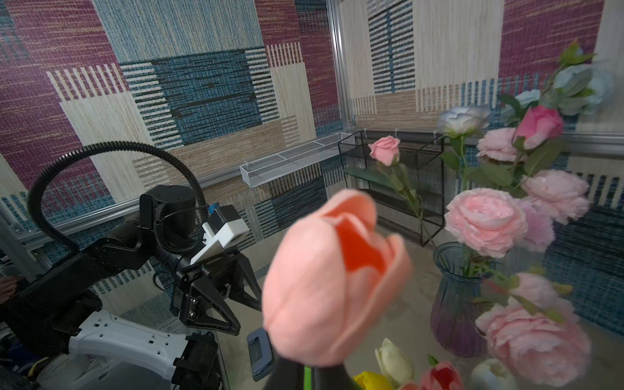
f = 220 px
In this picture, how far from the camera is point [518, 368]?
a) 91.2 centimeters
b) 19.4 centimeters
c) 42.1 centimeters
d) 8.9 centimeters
b) 19.4 centimeters
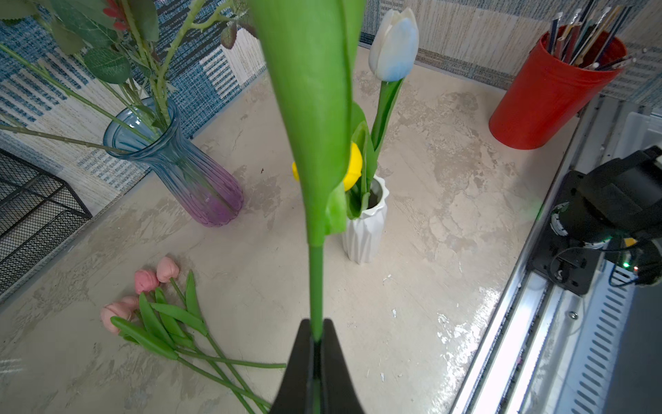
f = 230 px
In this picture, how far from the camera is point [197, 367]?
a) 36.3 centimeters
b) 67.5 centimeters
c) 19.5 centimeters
a) 36.3 centimeters
